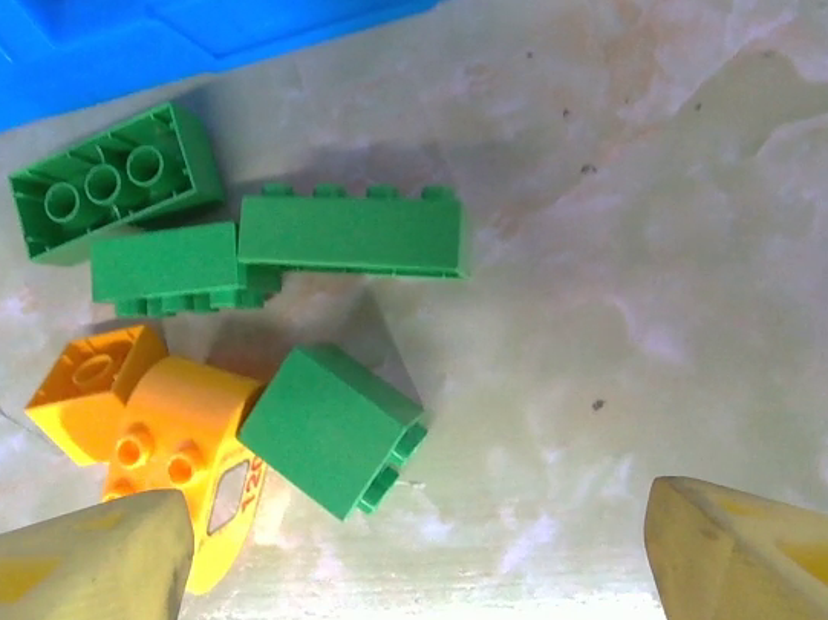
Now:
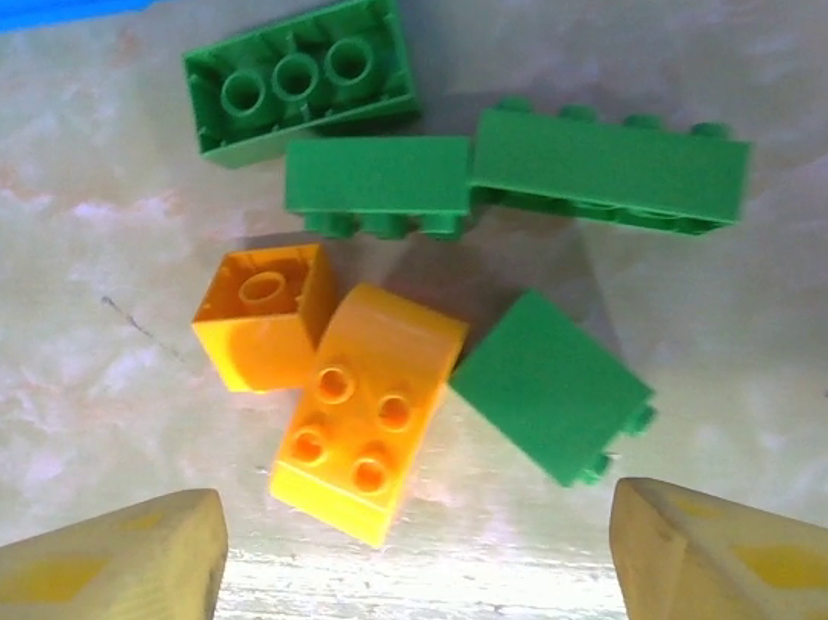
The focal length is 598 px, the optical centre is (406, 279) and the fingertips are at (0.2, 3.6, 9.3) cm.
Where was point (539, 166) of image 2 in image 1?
[293, 240]
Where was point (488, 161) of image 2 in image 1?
[251, 241]
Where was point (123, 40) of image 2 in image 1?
out of view
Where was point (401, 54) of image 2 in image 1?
[186, 154]
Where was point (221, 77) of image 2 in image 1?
[48, 189]
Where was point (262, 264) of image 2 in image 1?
[100, 347]
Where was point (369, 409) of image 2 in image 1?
[165, 469]
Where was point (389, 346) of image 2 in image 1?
[178, 411]
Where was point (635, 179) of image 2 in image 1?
[372, 243]
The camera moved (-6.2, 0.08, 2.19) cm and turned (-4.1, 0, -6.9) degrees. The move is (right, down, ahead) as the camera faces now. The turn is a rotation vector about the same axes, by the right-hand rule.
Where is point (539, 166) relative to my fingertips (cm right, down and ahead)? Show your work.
Match in image 1: (293, 240)
Lens distortion: small
Corrected for the turn = (293, 240) rotated by (4.1, 0, 6.9) degrees = (300, 183)
Disparity in x = 300 - 539 = -239 px
Pixels from centre = 300 - 406 = -106 px
Depth = (focal length * move right - pixels from centre * move ahead) / disparity = (598 * (-6.2) - (-106) * 2.19) / (-239) = (-3707.6 - (-232.14)) / (-239) = -3475.46 / (-239) = 14.5 cm
Right of the camera = (x - centre x) * depth / focal length = (539 - 406) * 14.5 / 598 = 3.2 cm
Down from the camera = (y - centre y) * depth / focal length = (166 - 279) * 14.5 / 598 = -2.7 cm
From the fingertips = (right, down, depth) - fingertips = (3.2, -2.7, 14.5) - (0.2, 3.6, 9.3) = (3.0, -6.3, 5.2) cm
Between the fingers? no
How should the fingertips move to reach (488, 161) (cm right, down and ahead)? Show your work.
Match in image 1: (251, 241)
Lens distortion: small
Corrected for the turn = (251, 241) rotated by (4.1, 0, 6.9) degrees = (258, 179)
Disparity in x = 258 - 488 = -230 px
Pixels from centre = 258 - 406 = -148 px
Depth = (focal length * move right - pixels from centre * move ahead) / disparity = (598 * (-6.2) - (-148) * 2.19) / (-230) = (-3707.6 - (-324.12)) / (-230) = -3383.48 / (-230) = 14.7 cm
Right of the camera = (x - centre x) * depth / focal length = (488 - 406) * 14.7 / 598 = 2.0 cm
Down from the camera = (y - centre y) * depth / focal length = (161 - 279) * 14.7 / 598 = -2.9 cm
From the fingertips = (right, down, depth) - fingertips = (2.0, -2.9, 14.7) - (0.2, 3.6, 9.3) = (1.8, -6.5, 5.4) cm
Between the fingers? no
